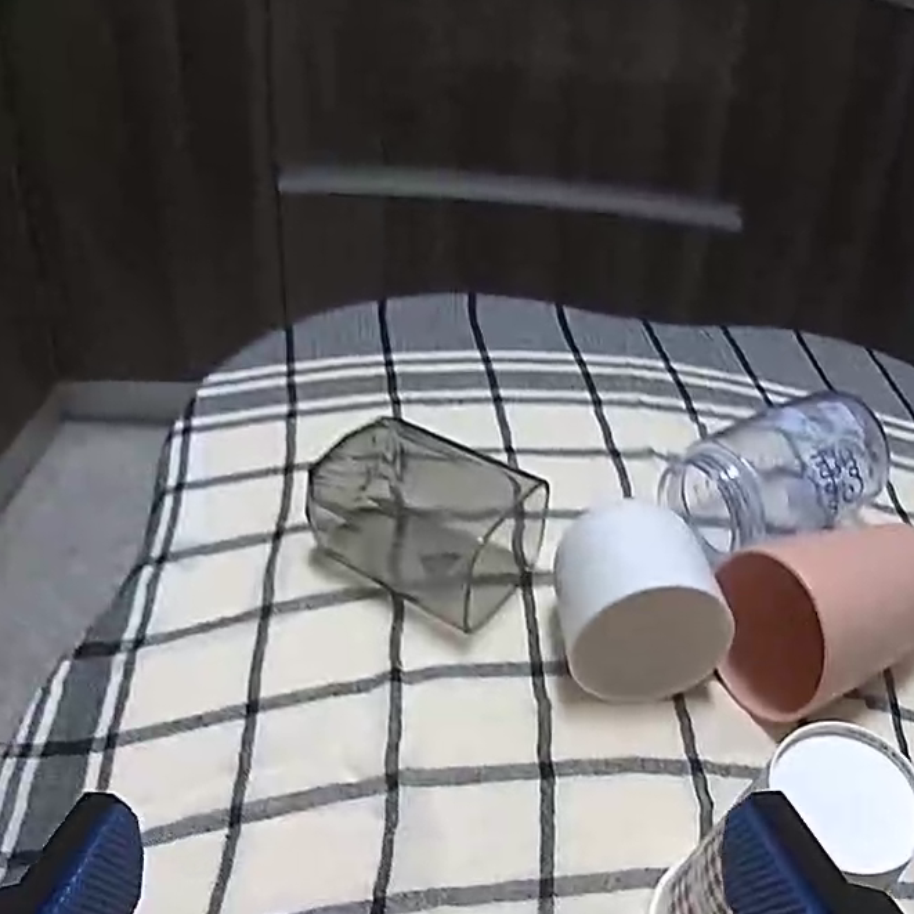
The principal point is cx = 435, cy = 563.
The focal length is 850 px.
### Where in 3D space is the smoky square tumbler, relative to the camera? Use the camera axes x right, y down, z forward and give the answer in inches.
[-0.1, -0.9, 13.8]

